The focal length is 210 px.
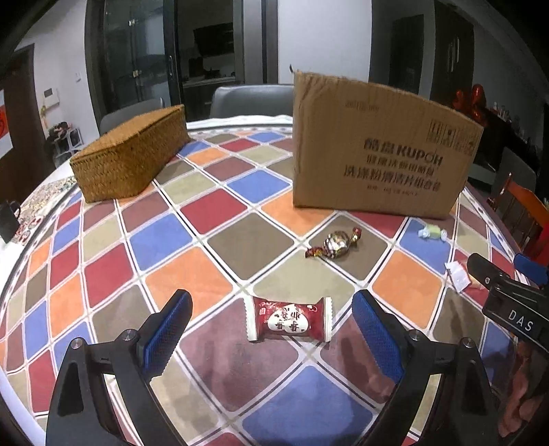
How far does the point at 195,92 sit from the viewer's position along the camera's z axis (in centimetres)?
259.7

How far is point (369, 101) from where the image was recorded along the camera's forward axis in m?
0.145

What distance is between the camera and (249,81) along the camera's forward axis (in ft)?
3.949

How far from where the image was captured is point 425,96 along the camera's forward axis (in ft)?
5.007

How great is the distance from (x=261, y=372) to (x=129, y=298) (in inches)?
5.25

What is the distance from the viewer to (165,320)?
0.078 meters

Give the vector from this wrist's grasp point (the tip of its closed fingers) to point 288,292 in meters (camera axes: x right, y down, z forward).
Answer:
(0.013, 0.013, 0.035)

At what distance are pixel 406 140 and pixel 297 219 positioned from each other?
14.6 cm

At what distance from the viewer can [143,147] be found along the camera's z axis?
26.9 cm

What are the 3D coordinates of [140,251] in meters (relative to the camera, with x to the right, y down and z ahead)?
(-0.142, 0.020, 0.197)

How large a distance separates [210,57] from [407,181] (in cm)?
377.3

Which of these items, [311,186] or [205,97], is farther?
[205,97]

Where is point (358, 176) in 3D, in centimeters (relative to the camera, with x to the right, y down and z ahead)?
(9.1, -5.9, 20.3)

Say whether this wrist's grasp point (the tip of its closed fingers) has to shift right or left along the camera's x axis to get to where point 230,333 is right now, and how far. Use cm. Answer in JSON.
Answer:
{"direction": "left", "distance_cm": 3.0}

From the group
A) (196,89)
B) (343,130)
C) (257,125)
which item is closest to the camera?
(343,130)

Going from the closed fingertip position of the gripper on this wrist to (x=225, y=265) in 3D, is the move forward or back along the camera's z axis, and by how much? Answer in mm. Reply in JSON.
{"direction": "forward", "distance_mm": 56}

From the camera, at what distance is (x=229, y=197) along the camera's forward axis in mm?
262

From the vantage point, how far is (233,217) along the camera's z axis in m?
0.234

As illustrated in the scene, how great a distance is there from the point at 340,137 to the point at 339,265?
119 millimetres

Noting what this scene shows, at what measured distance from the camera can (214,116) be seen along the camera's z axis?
0.602 metres

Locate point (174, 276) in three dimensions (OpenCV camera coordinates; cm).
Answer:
(-9.0, 3.9, 17.6)

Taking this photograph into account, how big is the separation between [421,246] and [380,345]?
0.179m

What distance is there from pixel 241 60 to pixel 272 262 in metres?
1.593

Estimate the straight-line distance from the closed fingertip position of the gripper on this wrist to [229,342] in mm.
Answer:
53

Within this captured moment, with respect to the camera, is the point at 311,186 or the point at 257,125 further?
the point at 257,125

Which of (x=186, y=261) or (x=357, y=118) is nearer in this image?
(x=357, y=118)

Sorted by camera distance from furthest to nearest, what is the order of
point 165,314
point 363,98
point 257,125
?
point 257,125 > point 363,98 > point 165,314
